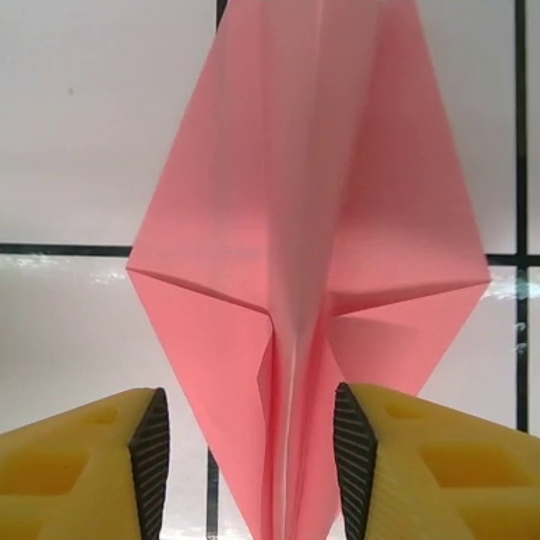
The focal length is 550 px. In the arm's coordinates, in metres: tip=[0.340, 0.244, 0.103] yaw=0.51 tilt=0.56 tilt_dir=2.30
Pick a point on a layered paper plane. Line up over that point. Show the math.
Layered paper plane: at (306, 260)
Going straight down, the gripper lands at: (285, 339)
Error right in the picture ≈ 0.007 m
Error up in the picture ≈ 0.026 m
Picture right, in the arm's axes = (cos(yaw), sin(yaw)) = (cos(0.51), sin(0.51)) = (0.873, 0.488)
Picture up, in the arm's axes = (-sin(yaw), cos(yaw)) = (-0.488, 0.873)
Move = error right * picture right + error up * picture up = 0.007 * (0.873, 0.488) + 0.026 * (-0.488, 0.873) = (-0.007, 0.026) m
New position = tip + move = (0.340, 0.244) + (-0.007, 0.026) = (0.333, 0.270) m
Length of the move = sqrt((-0.007)^2 + 0.026^2) = 0.027 m
Already lined up (within 0.02 m)? 0.027 >= 0.02, so no
